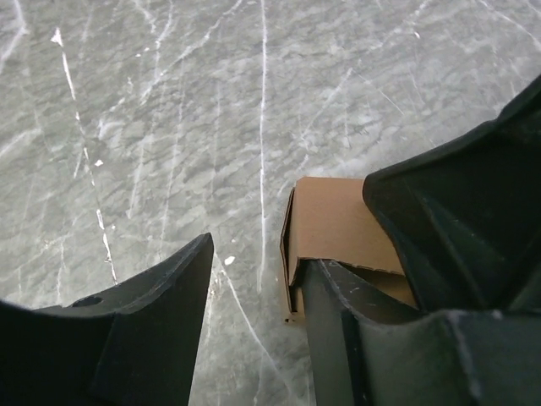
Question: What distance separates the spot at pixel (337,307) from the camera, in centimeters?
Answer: ~7.6 cm.

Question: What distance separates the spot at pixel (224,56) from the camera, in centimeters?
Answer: ~32.3 cm.

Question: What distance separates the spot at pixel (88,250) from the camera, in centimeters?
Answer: ~25.4 cm.

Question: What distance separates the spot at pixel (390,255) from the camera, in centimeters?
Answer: ~12.5 cm.

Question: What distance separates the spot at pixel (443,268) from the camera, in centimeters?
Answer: ~10.3 cm.

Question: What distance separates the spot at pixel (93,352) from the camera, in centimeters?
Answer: ~5.3 cm.

